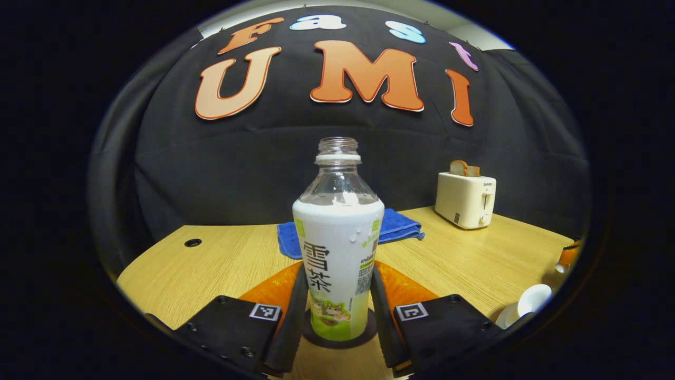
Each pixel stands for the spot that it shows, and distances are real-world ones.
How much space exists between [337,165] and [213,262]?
18.4 centimetres

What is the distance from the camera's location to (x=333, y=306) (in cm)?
9.3

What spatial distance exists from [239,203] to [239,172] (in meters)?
0.061

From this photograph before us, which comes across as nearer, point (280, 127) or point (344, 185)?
point (344, 185)

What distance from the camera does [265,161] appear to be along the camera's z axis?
0.242 metres

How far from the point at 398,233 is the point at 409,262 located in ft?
0.186

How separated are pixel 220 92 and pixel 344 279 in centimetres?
35.5

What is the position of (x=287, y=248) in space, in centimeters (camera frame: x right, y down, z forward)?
(-5.6, 7.3, 17.9)

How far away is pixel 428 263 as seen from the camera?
0.141 meters

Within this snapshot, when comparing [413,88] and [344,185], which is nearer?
[344,185]

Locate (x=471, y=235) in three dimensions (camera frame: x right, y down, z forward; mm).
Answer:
(196, 70, 180)

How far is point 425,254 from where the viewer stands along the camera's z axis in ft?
0.521

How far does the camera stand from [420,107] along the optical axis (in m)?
0.245

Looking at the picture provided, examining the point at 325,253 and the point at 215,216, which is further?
the point at 215,216

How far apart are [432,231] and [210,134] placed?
1.300 feet

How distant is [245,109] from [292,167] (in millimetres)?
139

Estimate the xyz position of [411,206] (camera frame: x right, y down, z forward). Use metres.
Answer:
(0.148, 0.030, 0.308)

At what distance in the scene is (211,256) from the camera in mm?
150

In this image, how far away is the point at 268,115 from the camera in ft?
0.732

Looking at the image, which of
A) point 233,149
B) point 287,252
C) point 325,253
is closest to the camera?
point 325,253

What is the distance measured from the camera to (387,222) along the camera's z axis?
22.4 centimetres

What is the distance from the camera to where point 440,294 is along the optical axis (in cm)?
9.4

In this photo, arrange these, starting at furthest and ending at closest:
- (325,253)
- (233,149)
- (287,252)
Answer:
(233,149) > (287,252) > (325,253)
